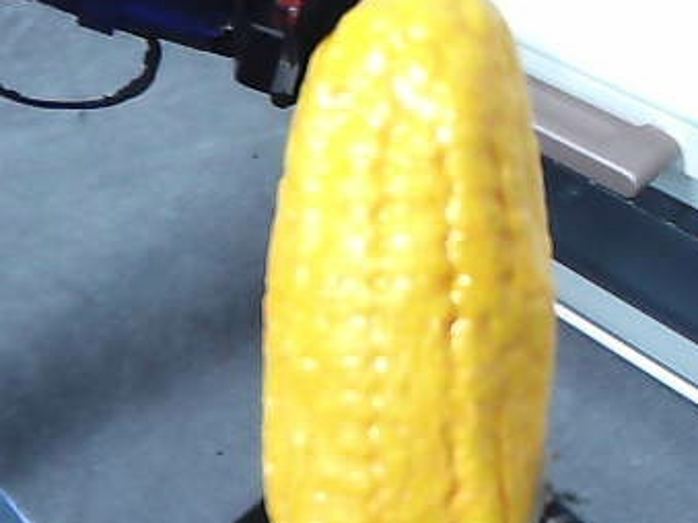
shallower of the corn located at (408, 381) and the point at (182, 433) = corn located at (408, 381)
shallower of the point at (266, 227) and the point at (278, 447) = point at (278, 447)
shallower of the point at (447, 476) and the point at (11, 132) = point at (447, 476)
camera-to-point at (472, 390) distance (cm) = 9.9
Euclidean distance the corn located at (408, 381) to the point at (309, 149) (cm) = 2.9
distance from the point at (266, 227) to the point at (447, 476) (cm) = 51.0
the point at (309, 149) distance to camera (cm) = 10.7
